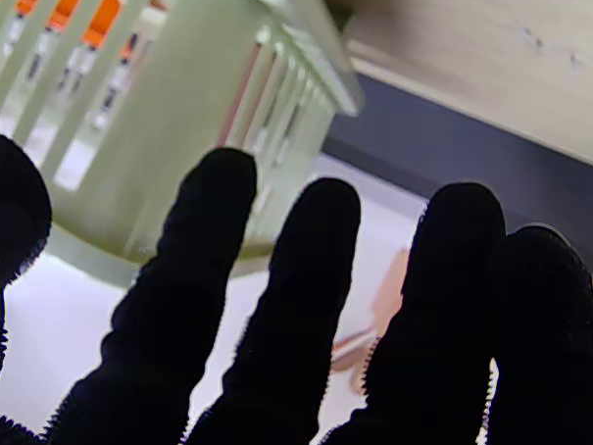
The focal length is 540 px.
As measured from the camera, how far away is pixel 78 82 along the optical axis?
212 millimetres

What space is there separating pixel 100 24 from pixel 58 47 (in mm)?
21

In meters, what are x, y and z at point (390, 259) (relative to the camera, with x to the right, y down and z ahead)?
(0.099, 0.039, 0.610)

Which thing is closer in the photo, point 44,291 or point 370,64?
point 370,64

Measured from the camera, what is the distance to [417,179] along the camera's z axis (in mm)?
602

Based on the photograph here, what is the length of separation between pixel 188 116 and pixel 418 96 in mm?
416

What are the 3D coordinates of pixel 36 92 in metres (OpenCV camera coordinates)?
(-0.111, -0.056, 0.214)

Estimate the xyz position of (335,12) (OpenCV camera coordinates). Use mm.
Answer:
(28, -156, 399)

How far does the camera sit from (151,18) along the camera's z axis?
0.209 m

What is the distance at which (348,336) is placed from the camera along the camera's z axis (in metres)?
0.612

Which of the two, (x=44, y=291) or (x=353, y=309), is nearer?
(x=353, y=309)

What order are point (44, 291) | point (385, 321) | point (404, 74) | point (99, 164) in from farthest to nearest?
point (44, 291)
point (385, 321)
point (404, 74)
point (99, 164)

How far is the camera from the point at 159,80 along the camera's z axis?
207 mm

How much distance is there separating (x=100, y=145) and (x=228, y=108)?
2.37 inches

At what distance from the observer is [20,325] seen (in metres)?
0.712

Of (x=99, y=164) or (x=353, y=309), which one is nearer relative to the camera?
(x=99, y=164)

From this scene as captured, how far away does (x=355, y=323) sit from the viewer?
61.1 centimetres

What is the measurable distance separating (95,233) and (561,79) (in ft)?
0.981

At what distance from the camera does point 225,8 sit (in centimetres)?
21.3

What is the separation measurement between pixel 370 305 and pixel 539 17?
0.381 m

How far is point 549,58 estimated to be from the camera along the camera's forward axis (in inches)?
12.87

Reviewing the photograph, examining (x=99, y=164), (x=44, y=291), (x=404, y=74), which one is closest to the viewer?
(x=99, y=164)

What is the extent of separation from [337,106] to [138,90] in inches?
8.93
